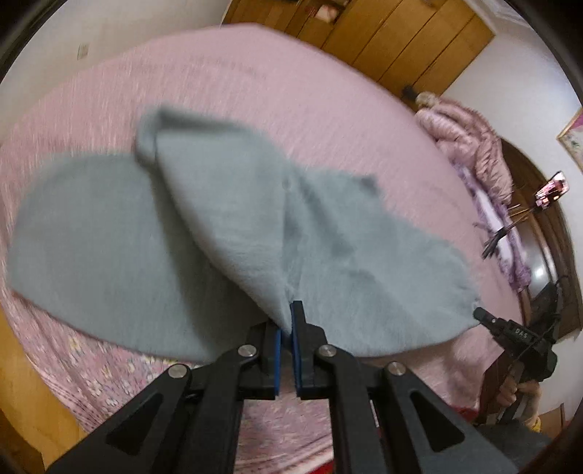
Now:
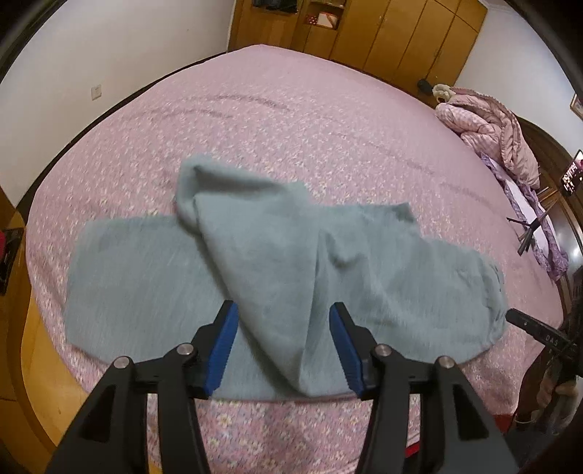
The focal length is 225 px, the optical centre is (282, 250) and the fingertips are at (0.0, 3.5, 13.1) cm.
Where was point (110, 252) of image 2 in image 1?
[63, 187]
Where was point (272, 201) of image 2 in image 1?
[239, 147]
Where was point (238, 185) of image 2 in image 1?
[202, 126]
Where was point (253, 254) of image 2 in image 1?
[213, 192]
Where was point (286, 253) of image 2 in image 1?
[251, 194]
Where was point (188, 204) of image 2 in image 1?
[148, 141]
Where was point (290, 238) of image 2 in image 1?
[255, 181]
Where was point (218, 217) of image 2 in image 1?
[179, 154]
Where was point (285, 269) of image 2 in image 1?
[248, 209]
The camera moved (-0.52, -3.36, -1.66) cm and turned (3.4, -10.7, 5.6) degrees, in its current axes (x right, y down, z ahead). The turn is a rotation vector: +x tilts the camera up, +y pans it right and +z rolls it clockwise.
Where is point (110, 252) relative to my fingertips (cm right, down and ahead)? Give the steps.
Match in image 1: (63, 187)
Lens distortion: too large to triangulate
Estimated depth ≈ 18.0 cm
Right of the camera ≈ -17.5 cm
Down from the camera ≈ 0.3 cm
Offset = (right, down, depth) - fingertips = (-17.5, 0.3, 18.0) - (0.0, 3.5, 13.1) = (-17.5, -3.2, 4.9) cm
Between the fingers? no
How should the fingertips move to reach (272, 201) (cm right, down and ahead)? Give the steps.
Match in image 1: (239, 147)
Lens distortion: too large to triangulate
Estimated depth ≈ 23.7 cm
Right of the camera = (x - centre x) * depth / focal length = (272 - 282) * 23.7 / 225 = -1.1 cm
Down from the camera = (y - centre y) * depth / focal length = (201 - 250) * 23.7 / 225 = -5.2 cm
Offset = (right, down, depth) - fingertips = (-1.1, -5.2, 23.7) - (0.0, 3.5, 13.1) = (-1.1, -8.7, 10.6) cm
Between the fingers? no
